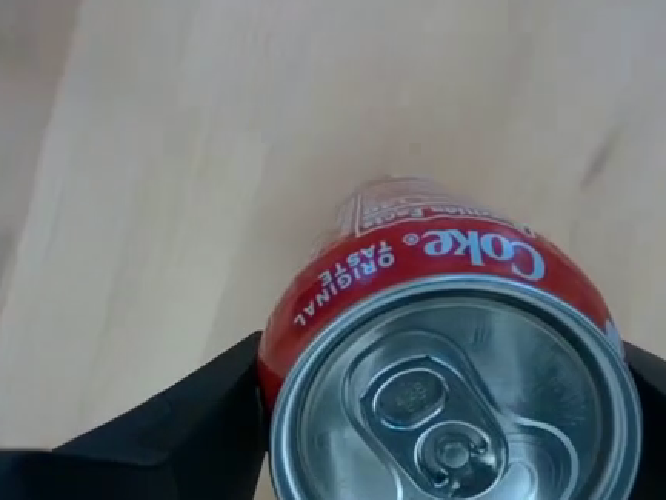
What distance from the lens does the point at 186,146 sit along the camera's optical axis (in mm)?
226

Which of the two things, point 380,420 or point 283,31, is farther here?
point 283,31

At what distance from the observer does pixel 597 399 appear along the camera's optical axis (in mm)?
69

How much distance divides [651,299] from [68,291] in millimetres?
277

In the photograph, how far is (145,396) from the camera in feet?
0.802

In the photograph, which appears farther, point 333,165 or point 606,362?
point 333,165

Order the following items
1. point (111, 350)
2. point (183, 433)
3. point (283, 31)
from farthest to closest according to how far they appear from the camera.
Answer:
point (111, 350) > point (283, 31) > point (183, 433)

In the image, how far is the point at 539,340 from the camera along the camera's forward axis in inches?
2.77

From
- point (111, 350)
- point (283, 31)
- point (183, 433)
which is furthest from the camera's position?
point (111, 350)

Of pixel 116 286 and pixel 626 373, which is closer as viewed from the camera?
pixel 626 373

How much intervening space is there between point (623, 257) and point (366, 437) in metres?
0.205

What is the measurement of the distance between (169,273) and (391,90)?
0.428 feet

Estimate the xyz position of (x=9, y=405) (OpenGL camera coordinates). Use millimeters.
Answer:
(-156, -75, -247)

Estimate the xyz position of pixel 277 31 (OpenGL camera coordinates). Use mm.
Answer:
(-23, 94, -218)

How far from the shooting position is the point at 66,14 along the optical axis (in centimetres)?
22.0

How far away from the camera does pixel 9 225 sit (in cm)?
23.4

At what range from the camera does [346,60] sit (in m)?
0.219

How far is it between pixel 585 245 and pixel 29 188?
0.255 m

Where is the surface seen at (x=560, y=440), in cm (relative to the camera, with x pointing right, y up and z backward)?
(3.4, -2.8, -7.1)

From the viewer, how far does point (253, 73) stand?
221mm

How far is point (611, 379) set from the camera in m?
0.068

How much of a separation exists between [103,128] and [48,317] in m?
0.092

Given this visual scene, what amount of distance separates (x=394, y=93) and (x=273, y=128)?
56 mm
